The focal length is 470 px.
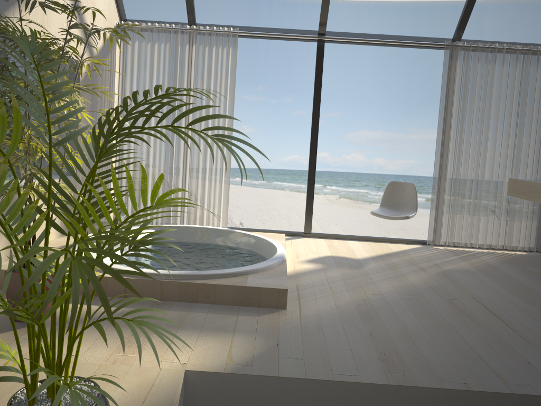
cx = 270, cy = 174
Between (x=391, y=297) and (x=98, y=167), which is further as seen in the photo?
(x=391, y=297)

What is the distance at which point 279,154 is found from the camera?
597 inches

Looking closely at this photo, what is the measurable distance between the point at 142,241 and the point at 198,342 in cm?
98

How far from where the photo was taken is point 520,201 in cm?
479

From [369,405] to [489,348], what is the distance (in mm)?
841

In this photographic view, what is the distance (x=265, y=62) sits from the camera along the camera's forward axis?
1490 centimetres

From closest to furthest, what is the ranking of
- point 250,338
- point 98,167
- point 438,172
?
point 98,167 → point 250,338 → point 438,172

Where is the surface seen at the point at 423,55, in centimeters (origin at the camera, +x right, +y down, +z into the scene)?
(474, -368, 1445)

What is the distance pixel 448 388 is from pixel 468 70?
3557 millimetres

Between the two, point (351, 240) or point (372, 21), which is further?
point (372, 21)

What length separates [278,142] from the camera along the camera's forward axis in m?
15.1

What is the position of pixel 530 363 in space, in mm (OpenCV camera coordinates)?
(1268, 918, 2278)

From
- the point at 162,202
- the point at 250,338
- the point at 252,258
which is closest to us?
the point at 162,202

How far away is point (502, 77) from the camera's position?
467 centimetres

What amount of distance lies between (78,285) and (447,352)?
1.99 metres

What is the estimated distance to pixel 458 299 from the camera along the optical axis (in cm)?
319

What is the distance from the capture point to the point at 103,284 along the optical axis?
2.81m

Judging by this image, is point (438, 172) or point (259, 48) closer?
point (438, 172)

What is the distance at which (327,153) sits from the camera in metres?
15.1

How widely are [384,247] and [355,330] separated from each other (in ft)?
7.38

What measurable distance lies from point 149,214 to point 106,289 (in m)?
1.82

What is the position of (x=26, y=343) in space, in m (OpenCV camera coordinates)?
(-1.12, 0.78, 2.15)

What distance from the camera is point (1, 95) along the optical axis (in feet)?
7.18
